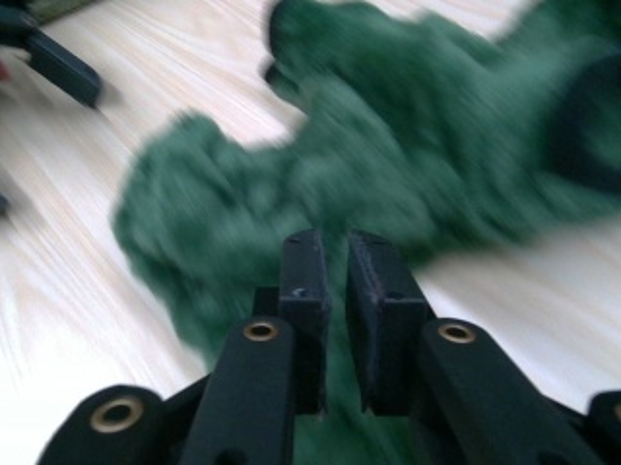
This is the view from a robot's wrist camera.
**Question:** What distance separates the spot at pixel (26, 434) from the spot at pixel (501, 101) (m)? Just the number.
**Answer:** 0.202

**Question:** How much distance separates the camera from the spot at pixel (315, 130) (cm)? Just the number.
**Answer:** 16.8

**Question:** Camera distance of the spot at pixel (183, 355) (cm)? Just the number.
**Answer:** 15.8

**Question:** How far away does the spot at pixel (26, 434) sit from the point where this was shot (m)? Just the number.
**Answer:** 0.145

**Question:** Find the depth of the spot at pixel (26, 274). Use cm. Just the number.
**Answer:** 18.1

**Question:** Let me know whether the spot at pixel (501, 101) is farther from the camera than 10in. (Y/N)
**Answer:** N

